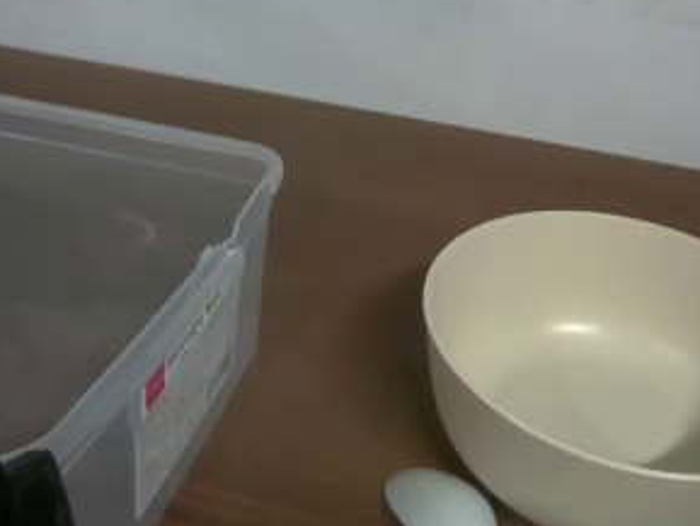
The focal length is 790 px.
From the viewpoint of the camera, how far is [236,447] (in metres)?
0.331

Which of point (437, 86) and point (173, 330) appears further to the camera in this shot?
point (437, 86)

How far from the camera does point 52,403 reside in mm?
345

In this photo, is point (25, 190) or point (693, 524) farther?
point (25, 190)

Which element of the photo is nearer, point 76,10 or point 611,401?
point 611,401

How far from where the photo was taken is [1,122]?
14.16 inches

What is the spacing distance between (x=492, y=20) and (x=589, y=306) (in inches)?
11.12

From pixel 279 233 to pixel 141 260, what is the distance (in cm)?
11.0

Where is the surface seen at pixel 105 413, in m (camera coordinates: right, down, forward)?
(-0.062, 0.038, 0.215)

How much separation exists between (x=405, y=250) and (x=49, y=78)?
1.161 feet

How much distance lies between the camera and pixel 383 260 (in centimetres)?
45.7

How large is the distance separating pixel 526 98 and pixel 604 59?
0.220ft

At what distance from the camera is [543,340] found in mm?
384

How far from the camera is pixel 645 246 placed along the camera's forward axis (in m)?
0.371

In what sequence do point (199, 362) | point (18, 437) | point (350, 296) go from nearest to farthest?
1. point (199, 362)
2. point (18, 437)
3. point (350, 296)

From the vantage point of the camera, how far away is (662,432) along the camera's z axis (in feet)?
1.126

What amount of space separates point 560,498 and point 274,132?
398 mm

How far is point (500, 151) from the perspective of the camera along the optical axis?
597 millimetres

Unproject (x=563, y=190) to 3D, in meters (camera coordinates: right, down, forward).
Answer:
(0.155, -0.052, 0.551)

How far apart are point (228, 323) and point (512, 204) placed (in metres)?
0.280

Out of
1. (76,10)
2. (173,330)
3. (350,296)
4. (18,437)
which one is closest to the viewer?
(173,330)

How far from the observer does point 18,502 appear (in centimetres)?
9.2

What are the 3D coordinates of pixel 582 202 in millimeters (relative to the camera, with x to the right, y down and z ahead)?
(165, -43, 539)
